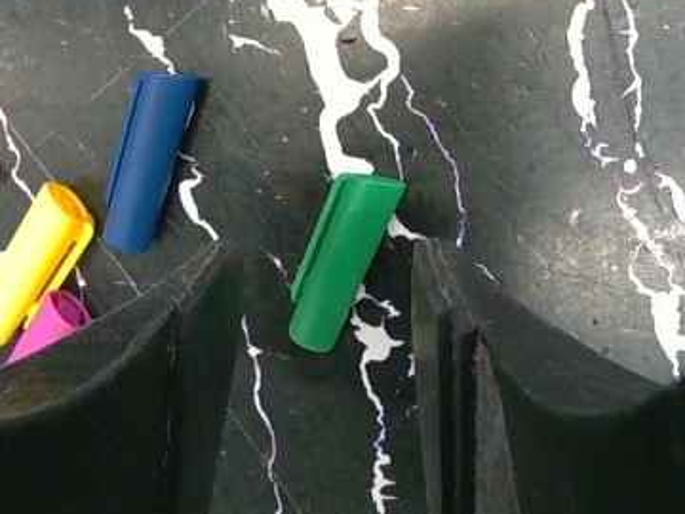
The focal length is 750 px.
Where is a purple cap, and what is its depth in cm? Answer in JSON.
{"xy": [63, 315], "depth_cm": 16.9}
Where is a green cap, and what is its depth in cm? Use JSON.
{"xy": [351, 229], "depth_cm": 15.9}
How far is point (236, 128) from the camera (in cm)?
16.7
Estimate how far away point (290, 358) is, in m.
0.17
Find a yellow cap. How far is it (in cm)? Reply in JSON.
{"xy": [54, 233], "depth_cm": 16.5}
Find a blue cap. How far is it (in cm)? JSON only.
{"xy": [164, 99], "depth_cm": 15.8}
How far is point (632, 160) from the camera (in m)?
0.16
